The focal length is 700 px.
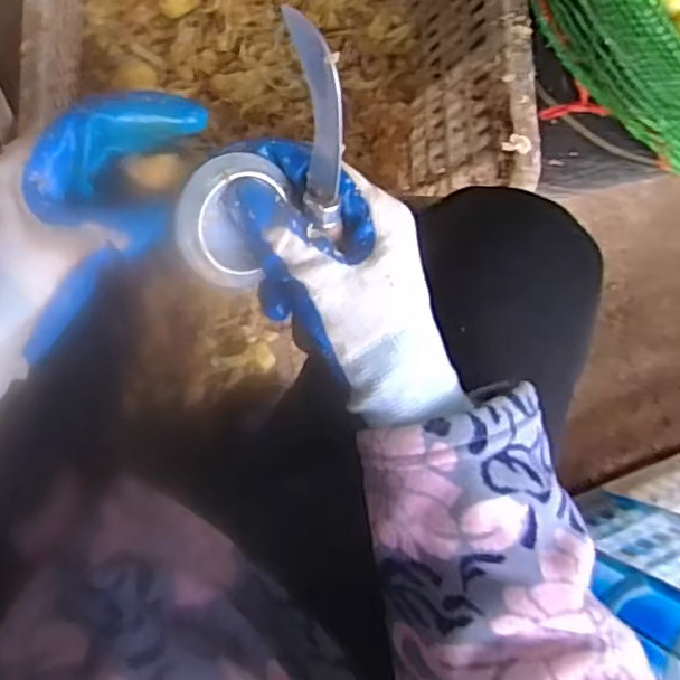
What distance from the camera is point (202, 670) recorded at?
329mm

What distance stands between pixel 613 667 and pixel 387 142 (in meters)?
0.468

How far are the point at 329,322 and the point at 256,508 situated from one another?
1.548 feet

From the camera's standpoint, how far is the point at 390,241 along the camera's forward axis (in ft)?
1.065

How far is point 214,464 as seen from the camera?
0.739 m

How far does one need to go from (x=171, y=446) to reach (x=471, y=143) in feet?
1.352

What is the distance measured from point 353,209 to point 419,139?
14.34 inches

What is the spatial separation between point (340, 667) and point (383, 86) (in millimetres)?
473

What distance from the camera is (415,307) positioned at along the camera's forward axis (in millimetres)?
334

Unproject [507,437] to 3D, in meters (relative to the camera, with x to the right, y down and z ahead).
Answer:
(0.067, 0.037, 0.336)

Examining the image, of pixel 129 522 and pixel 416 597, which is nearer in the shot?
pixel 416 597

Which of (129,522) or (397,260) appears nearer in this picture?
(397,260)

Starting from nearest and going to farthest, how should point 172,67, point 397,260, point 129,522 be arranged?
point 397,260 < point 129,522 < point 172,67

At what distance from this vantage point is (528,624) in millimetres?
328

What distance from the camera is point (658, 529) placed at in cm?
73.7

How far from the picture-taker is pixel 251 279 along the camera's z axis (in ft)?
1.078

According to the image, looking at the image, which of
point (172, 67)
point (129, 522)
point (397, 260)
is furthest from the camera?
point (172, 67)

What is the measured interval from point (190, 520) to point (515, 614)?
0.576ft

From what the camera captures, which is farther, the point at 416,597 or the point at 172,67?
the point at 172,67

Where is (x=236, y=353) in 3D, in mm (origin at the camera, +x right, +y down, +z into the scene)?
(-113, 10, 742)

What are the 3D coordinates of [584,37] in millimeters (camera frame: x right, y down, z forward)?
(154, -200, 468)

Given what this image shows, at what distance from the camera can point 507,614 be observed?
329 millimetres

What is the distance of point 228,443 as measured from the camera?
74.5 cm
